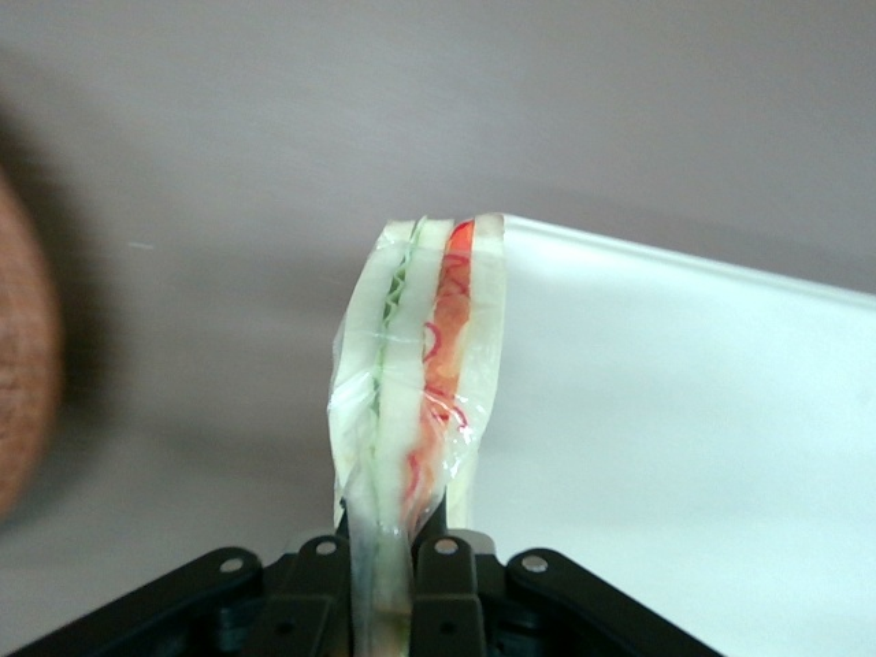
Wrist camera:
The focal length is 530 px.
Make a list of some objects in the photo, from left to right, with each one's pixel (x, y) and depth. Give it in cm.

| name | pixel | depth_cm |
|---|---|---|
| brown wicker basket | [30, 368] | 23.2 |
| white tray | [698, 435] | 30.8 |

